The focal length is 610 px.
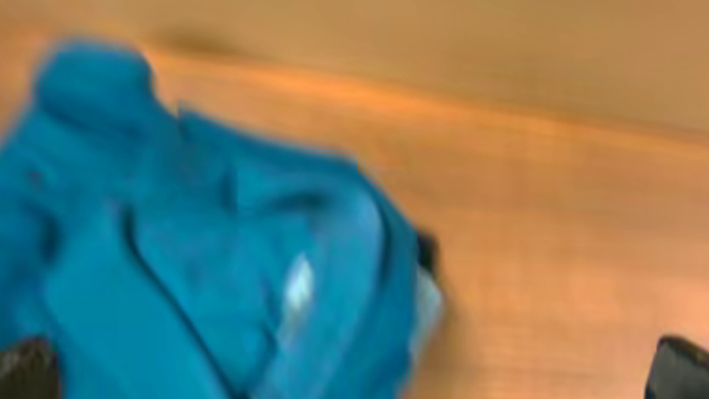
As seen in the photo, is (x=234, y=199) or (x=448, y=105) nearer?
(x=234, y=199)

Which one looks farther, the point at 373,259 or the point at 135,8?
the point at 135,8

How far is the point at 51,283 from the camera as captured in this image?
32.1 centimetres

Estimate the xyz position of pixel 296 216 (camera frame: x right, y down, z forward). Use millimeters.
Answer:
(-33, 9, 349)

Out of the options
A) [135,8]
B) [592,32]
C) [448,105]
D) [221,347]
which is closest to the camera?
[221,347]

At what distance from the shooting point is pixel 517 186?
20.73 inches

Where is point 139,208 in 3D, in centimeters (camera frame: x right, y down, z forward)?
(-11.8, 0.5, 33.4)

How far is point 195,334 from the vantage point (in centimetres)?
31.7

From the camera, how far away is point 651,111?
52.6cm

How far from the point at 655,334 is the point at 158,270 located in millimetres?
389

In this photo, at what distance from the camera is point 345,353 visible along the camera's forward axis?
1.024 ft

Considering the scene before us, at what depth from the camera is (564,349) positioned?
0.480m

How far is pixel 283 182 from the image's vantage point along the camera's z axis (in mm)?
366

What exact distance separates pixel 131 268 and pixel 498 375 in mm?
285

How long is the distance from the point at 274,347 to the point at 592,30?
1.033 ft

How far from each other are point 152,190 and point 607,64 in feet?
1.163

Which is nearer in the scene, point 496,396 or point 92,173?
point 92,173

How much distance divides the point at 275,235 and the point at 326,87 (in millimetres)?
234

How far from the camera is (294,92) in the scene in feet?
1.768

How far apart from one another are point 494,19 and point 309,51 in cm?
16.0

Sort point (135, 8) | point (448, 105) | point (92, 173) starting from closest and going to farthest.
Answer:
point (92, 173), point (135, 8), point (448, 105)

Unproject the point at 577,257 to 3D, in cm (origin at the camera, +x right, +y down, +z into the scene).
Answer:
(18.5, 4.8, 50.8)

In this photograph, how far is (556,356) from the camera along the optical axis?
47.7 cm
